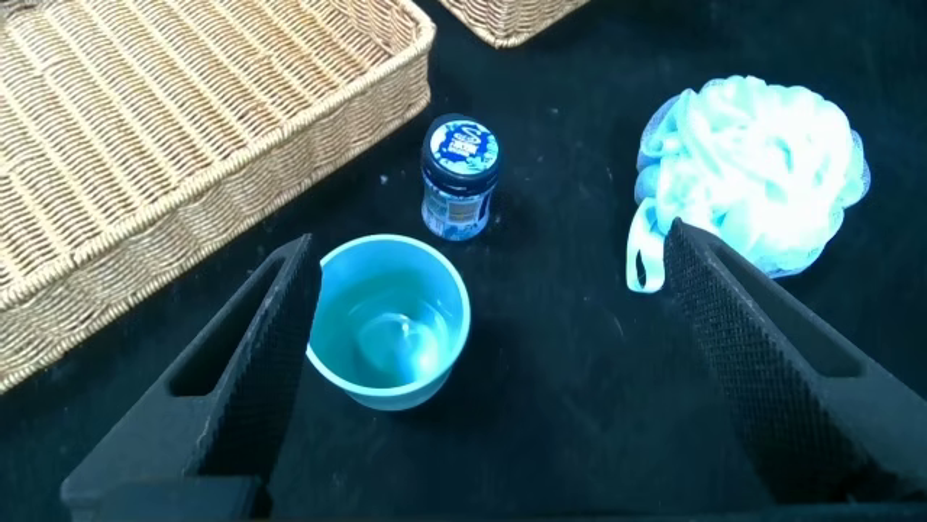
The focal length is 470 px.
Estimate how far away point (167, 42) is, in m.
0.388
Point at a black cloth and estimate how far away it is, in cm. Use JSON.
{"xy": [574, 425], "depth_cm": 29.0}
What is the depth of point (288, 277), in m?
0.096
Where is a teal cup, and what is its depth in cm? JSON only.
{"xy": [391, 324], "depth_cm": 30.2}
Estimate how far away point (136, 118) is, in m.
0.356
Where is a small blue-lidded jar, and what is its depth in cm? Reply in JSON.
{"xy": [461, 145], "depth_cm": 27.7}
